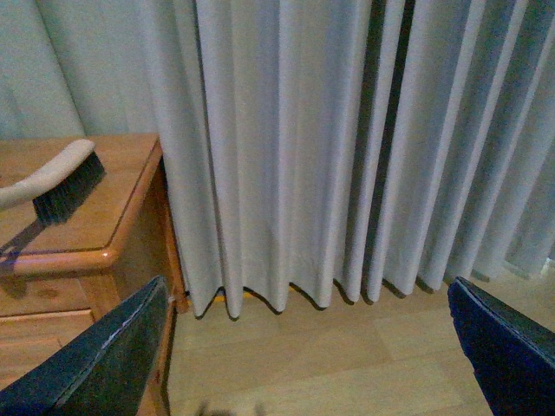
Left or right: where is the wooden nightstand relative to the jaws? Tell me briefly.
Answer:
Hmm, left.
Lateral offset, tool tip to the smooth pale handle? A rough figure will do. Tell me briefly.
Answer:
282 millimetres to the left, roughly.
Give the along-axis distance from the fingertip plane to the wooden nightstand. A rough figure will do. Tell me briefly.
Answer:
About 241 millimetres along the axis.
